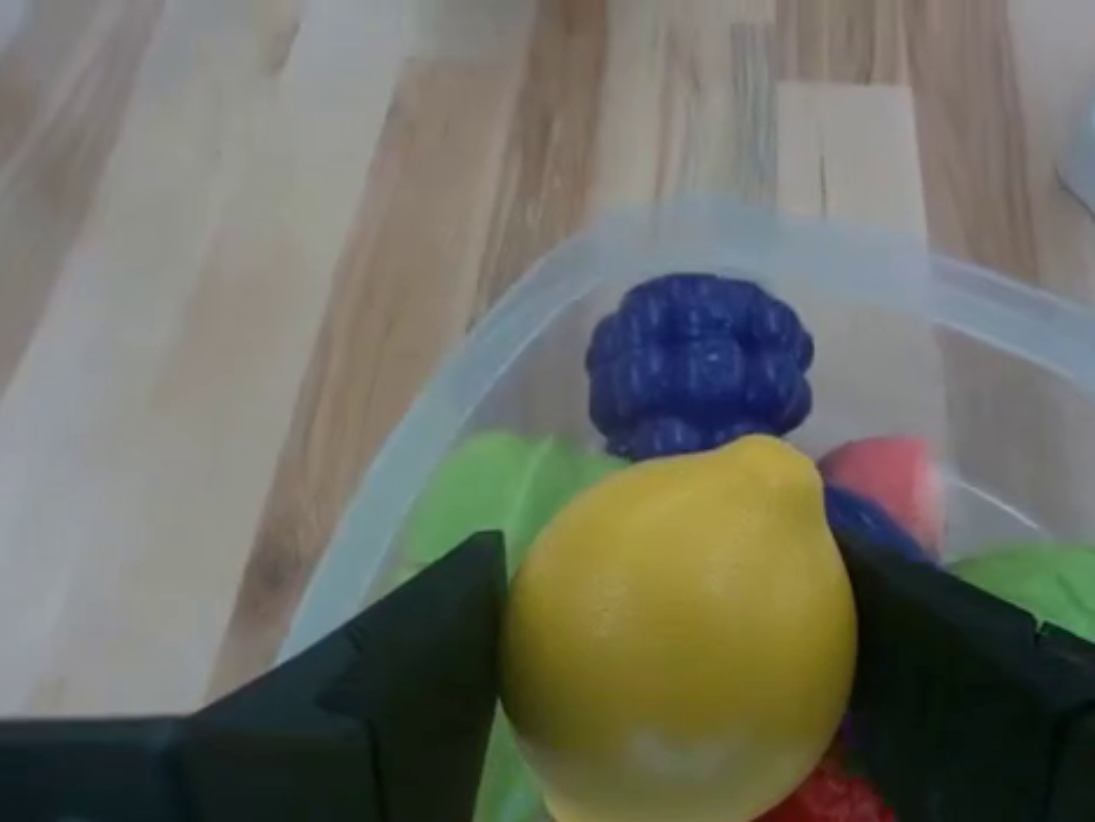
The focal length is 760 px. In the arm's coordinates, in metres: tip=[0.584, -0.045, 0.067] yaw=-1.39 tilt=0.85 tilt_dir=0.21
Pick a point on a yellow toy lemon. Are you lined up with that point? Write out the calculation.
Yellow toy lemon: pixel (679, 605)
Spot straight below the gripper: (666, 553)
Error right in the image ≈ 0.000 m
Error up in the image ≈ -0.013 m
Image right, in the arm's axes = (cos(yaw), sin(yaw)) = (cos(-1.39), sin(-1.39)) = (0.180, -0.984)
Image up, in the arm's axes = (-sin(yaw), cos(yaw)) = (0.984, 0.180)
Move = error right · image right + error up · image up = 0.000 · (0.180, -0.984) + (-0.013) · (0.984, 0.180) = (-0.013, -0.002) m
New position = tip + move = (0.584, -0.045) + (-0.013, -0.002) = (0.571, -0.047) m
Length of the move = √((-0.013)² + (-0.002)²) = 0.013 m
Lined up (within 0.02 m)? 0.013 < 0.02, so yes
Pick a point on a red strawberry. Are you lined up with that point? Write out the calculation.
Red strawberry: pixel (836, 811)
Spot straight below the gripper: (666, 553)
Error right in the image ≈ 0.029 m
Error up in the image ≈ -0.033 m
Image right, in the arm's axes = (cos(yaw), sin(yaw)) = (cos(-1.39), sin(-1.39)) = (0.180, -0.984)
Image up, in the arm's axes = (-sin(yaw), cos(yaw)) = (0.984, 0.180)
Move = error right · image right + error up · image up = 0.029 · (0.180, -0.984) + (-0.033) · (0.984, 0.180) = (-0.027, -0.034) m
New position = tip + move = (0.584, -0.045) + (-0.027, -0.034) = (0.557, -0.079) m
Length of the move = √((-0.027)² + (-0.034)²) = 0.043 m
Lined up (within 0.02 m)? 0.043 ≥ 0.02, so no
